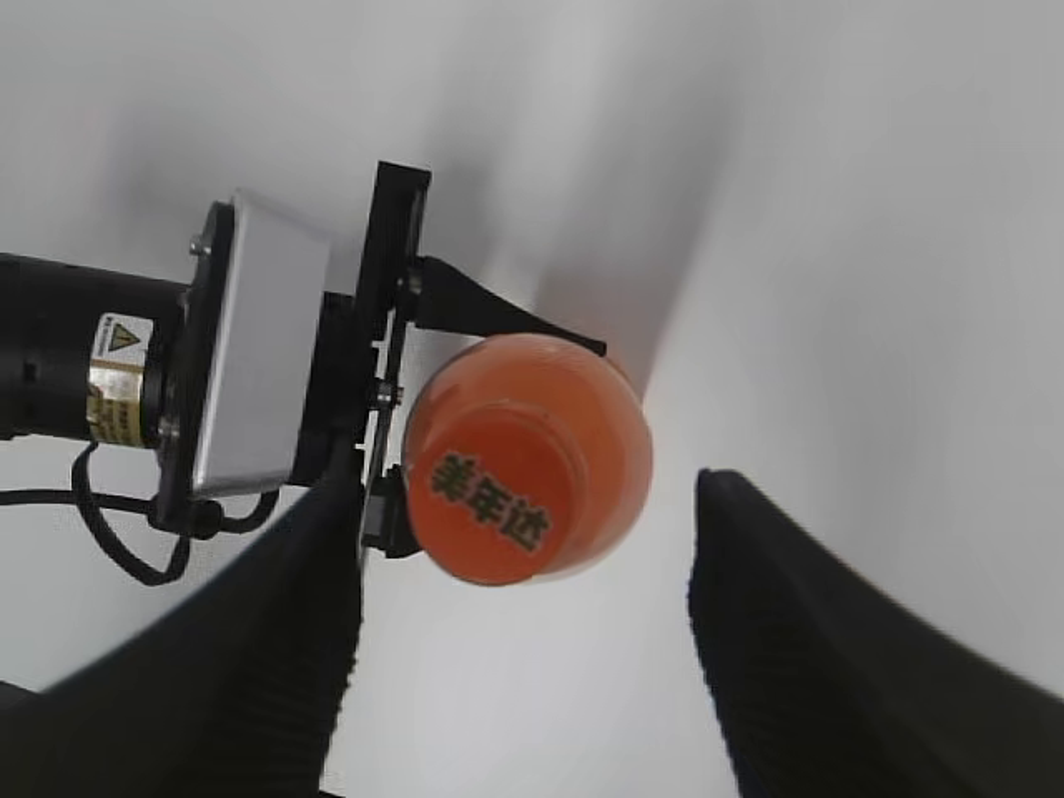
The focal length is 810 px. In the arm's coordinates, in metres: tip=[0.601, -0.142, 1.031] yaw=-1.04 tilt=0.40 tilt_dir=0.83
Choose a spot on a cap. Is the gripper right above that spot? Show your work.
Cap: pixel (486, 486)
Spot straight below the gripper: (538, 515)
Gap right in the image ≈ -0.009 m
Gap up in the image ≈ 0.005 m
Image right, in the arm's axes = (cos(yaw), sin(yaw)) = (cos(-1.04), sin(-1.04)) = (0.506, -0.862)
Image up, in the arm's axes = (-sin(yaw), cos(yaw)) = (0.862, 0.506)
Move = gap right · image right + gap up · image up = -0.009 · (0.506, -0.862) + 0.005 · (0.862, 0.506) = (0.000, 0.010) m
Goal = tip + move = (0.601, -0.142) + (0.000, 0.010) = (0.601, -0.132) m
Distance to move = √(0.000² + 0.010²) = 0.010 m
Lined up (within 0.02 m)? 0.010 < 0.02, so yes
